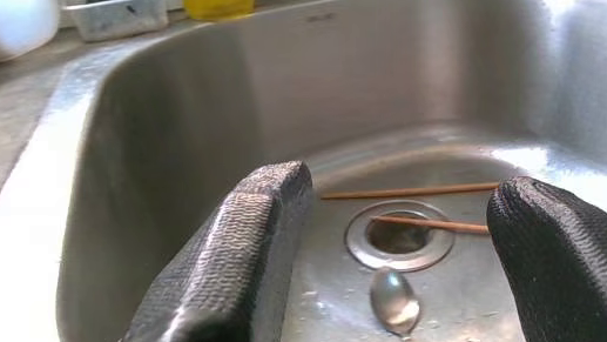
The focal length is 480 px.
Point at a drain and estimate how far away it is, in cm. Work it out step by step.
Position in the image: (379, 243)
Endpoints: (345, 236), (453, 236)
Apparent size = 453 - 345 = 108 px
Physical size ≈ 10.1 cm
Distance = focal length * physical size / apparent size = 480 * 10.1 / 108 = 44.9 cm
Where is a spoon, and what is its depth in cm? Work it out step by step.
Position in the image: (395, 302)
Endpoints: (382, 325), (418, 301)
Apparent size = sqrt((418 - 382)^2 + (325 - 301)^2) = 43 px
Physical size ≈ 3.5 cm
Distance = focal length * physical size / apparent size = 480 * 3.5 / 43 = 39.1 cm
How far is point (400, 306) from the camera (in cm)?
37.1
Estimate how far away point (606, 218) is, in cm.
7.4
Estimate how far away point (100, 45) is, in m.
0.384
